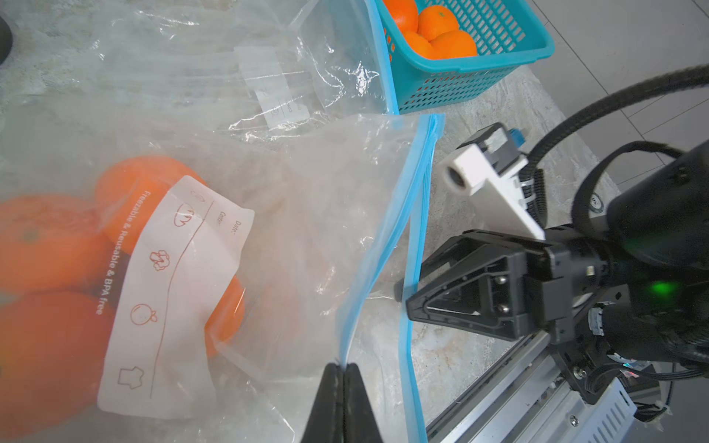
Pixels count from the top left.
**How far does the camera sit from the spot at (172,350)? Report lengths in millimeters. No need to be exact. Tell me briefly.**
Roughly 146 millimetres.

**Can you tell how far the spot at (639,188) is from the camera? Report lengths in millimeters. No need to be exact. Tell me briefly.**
The spot at (639,188) sits about 170 millimetres away.

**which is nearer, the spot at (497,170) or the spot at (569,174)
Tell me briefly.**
The spot at (497,170) is in front.

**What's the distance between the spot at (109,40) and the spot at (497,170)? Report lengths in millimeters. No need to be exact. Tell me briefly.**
About 413 millimetres, straight-line.

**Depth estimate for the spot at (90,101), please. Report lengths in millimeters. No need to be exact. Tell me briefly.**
Roughly 248 millimetres from the viewpoint.

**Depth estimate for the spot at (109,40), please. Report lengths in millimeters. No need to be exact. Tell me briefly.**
Close to 275 millimetres.

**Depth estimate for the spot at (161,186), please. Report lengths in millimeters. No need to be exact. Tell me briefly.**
Roughly 166 millimetres.

